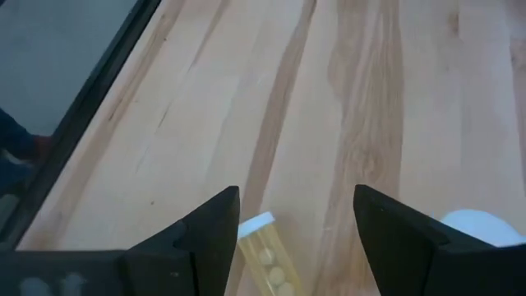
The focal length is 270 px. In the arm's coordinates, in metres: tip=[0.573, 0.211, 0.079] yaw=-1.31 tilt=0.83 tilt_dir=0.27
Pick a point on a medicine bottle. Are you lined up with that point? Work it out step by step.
Medicine bottle: at (268, 252)
Going straight down, the gripper lands at: (283, 227)
Error right in the image ≈ -0.010 m
Error up in the image ≈ -0.016 m
Image right, in the arm's axes = (cos(yaw), sin(yaw)) = (cos(-1.31), sin(-1.31)) = (0.258, -0.966)
Image up, in the arm's axes = (-sin(yaw), cos(yaw)) = (0.966, 0.258)
Move = error right × image right + error up × image up = -0.010 × (0.258, -0.966) + (-0.016) × (0.966, 0.258) = (-0.018, 0.006) m
Goal = tip + move = (0.573, 0.211) + (-0.018, 0.006) = (0.555, 0.217) m
Distance to move = √((-0.018)² + 0.006²) = 0.019 m
Lined up (within 0.02 m)? 0.019 < 0.02, so yes
